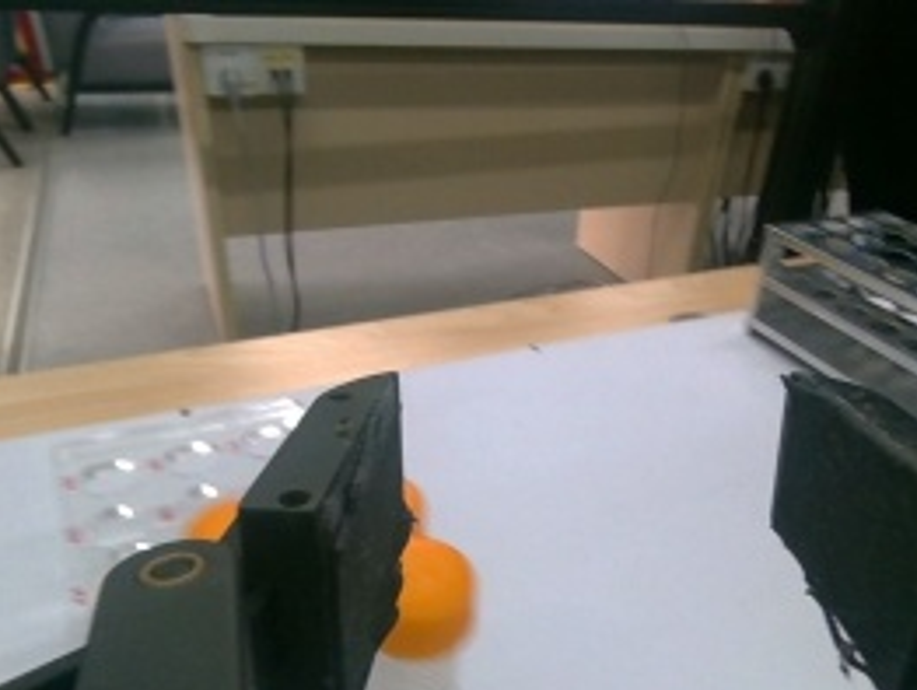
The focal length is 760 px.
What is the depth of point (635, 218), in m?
2.133
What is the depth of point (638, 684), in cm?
26.6
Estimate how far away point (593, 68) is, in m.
1.570
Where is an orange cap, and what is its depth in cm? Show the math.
Pixel: (435, 621)
Endpoints: (422, 656), (447, 543)
Apparent size = sqrt((447 - 422)**2 + (656 - 543)**2) = 116 px
Physical size ~ 2.0 cm
Depth = focal length * physical size / apparent size = 760 * 2.0 / 116 = 13.1 cm
